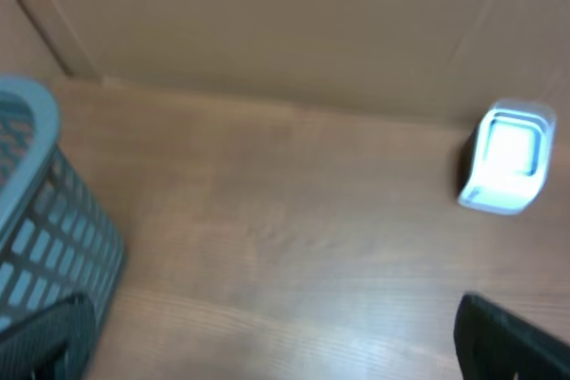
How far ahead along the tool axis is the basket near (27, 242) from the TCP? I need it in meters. 0.162 m
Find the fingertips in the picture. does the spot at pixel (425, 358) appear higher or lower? Lower
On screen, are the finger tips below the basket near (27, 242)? Yes
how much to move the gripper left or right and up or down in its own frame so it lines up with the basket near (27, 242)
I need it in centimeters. Left: 19.9 cm and down: 8.9 cm
